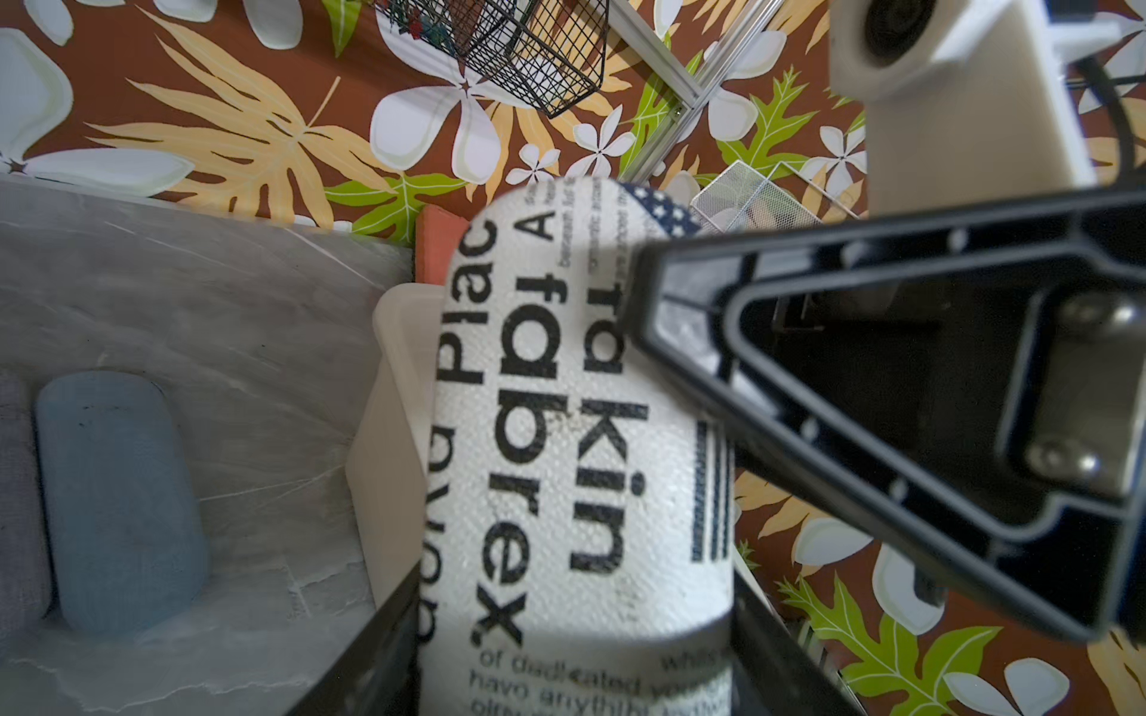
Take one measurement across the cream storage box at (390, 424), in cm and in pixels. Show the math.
True span ≈ 22.3 cm
Edge pixels: (374, 602), (403, 284)
Span in the image = sqrt((403 - 374)^2 + (602 - 284)^2) = 319 px
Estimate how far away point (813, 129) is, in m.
0.591
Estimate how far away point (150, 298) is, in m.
0.342
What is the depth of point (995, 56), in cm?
8.3
